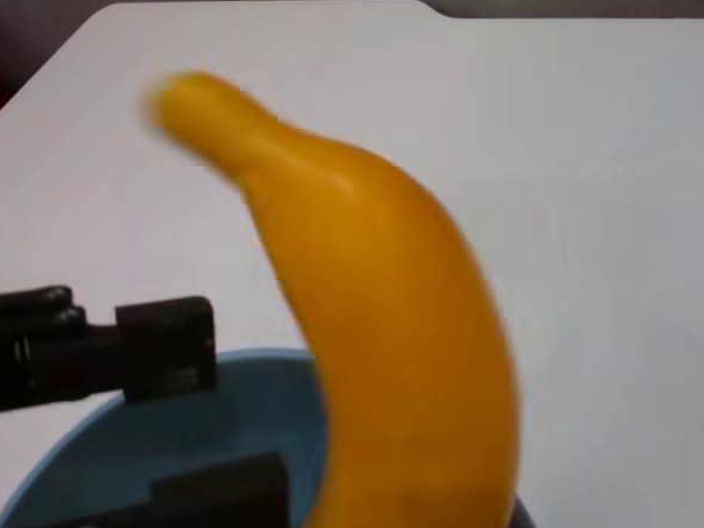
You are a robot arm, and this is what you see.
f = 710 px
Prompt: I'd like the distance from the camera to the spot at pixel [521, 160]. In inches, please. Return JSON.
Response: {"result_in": 15.3}

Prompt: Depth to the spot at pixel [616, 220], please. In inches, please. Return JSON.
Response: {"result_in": 13.6}

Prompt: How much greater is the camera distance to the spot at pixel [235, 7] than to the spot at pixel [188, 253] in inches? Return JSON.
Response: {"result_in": 7.1}

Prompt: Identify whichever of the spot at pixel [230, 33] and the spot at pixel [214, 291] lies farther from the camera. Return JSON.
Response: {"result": "spot at pixel [230, 33]"}

